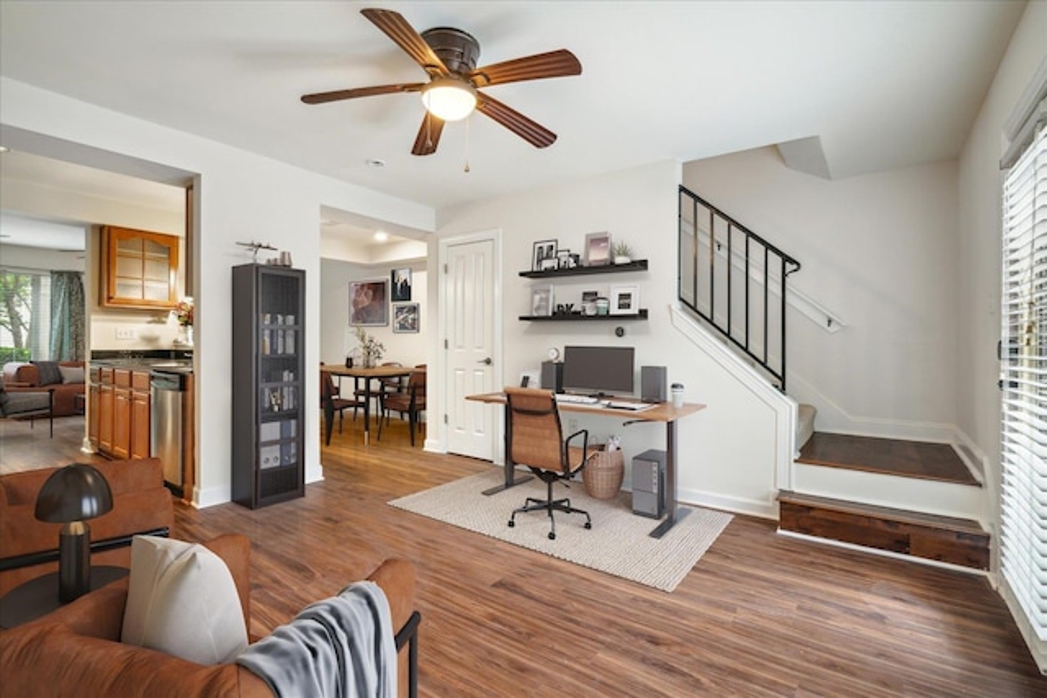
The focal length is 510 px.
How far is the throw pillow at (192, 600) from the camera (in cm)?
99.1
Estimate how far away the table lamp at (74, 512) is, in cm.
131.3
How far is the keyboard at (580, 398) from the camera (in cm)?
389.0
